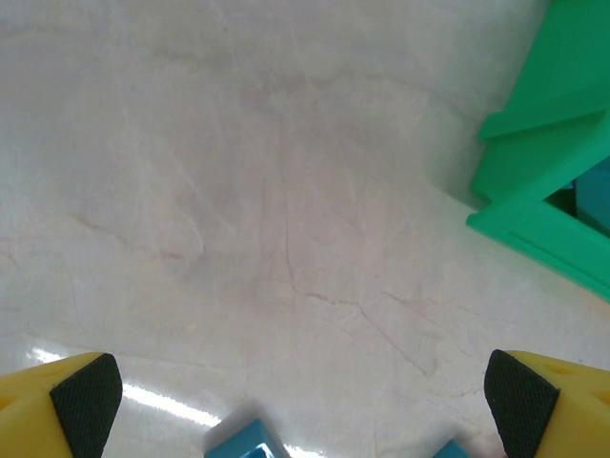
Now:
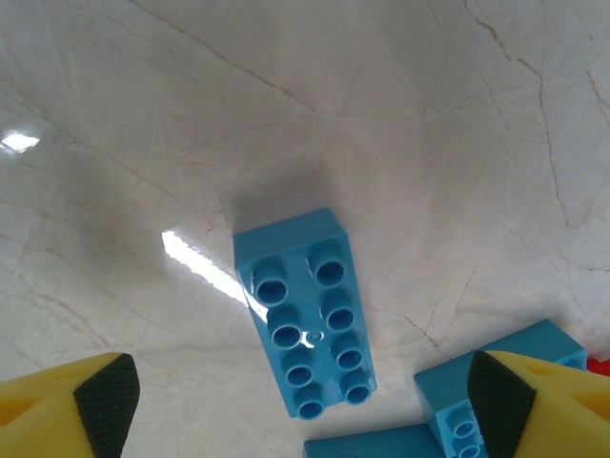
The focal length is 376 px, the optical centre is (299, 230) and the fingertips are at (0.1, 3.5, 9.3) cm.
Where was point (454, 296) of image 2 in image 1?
[369, 446]
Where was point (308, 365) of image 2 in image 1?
out of view
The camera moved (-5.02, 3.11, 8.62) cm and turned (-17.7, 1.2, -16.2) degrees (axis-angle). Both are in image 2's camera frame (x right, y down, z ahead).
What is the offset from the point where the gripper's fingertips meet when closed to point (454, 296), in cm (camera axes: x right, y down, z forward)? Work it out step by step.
In image 1: (369, 446)
Lens distortion: small
Without the rotation = (369, 446) rotated by (17.7, -1.2, 16.2) degrees = (313, 320)
Parallax in x = 313 - 454 = -141 px
Pixels from centre = 313 - 299 = 14 px
Depth = (focal length * move right - pixels from centre * move ahead) / parallax = (376 * (-5.02) - 14 * 8.62) / (-141) = (-1887.52 - 120.68) / (-141) = -2008.2 / (-141) = 14.2 cm
Right of the camera = (x - centre x) * depth / focal length = (454 - 299) * 14.2 / 376 = 5.9 cm
Down from the camera = (y - centre y) * depth / focal length = (296 - 230) * 14.2 / 376 = 2.5 cm
From the fingertips = (right, down, depth) - fingertips = (5.9, 2.5, 14.2) - (0.1, 3.5, 9.3) = (5.8, -1.0, 4.9) cm
Would closing now pinch that exact spot? no
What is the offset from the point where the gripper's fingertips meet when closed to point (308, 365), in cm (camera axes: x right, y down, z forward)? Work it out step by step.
In image 1: out of view, so can't triangulate
Depth by eye ~ 11.3 cm
Right of the camera = (x - centre x) * depth / focal length = (308 - 299) * 11.3 / 376 = 0.3 cm
Down from the camera = (y - centre y) * depth / focal length = (365 - 230) * 11.3 / 376 = 4.1 cm
From the fingertips = (right, down, depth) - fingertips = (0.3, 4.1, 11.3) - (0.1, 3.5, 9.3) = (0.2, 0.6, 2.0) cm
Would closing now pinch that exact spot? no
